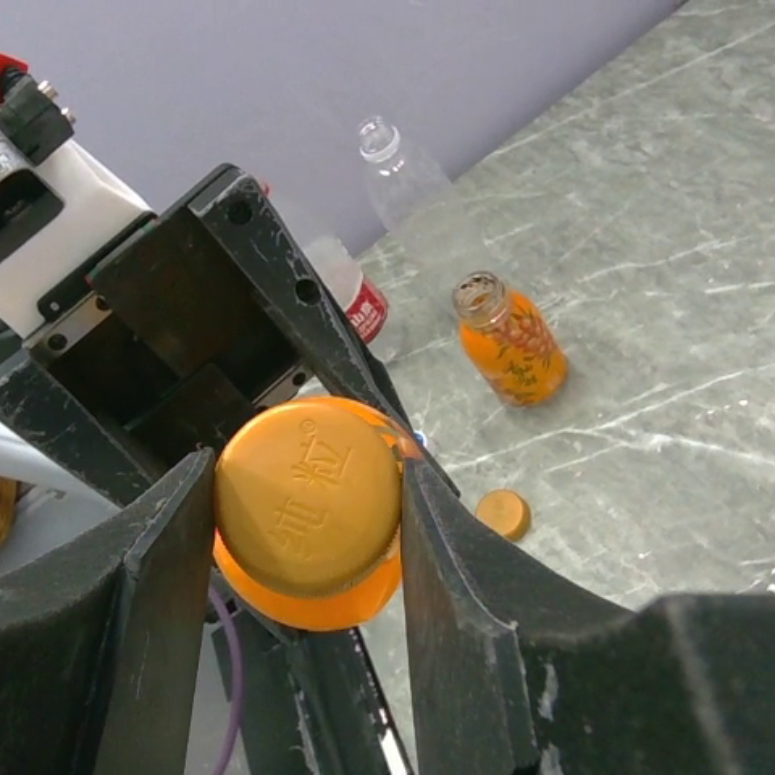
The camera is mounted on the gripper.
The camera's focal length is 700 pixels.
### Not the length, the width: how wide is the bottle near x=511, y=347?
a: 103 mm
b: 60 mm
b: 60 mm

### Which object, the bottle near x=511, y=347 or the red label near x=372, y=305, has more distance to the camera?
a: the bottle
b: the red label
b: the red label

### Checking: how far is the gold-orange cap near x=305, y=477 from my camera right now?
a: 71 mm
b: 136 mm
b: 136 mm

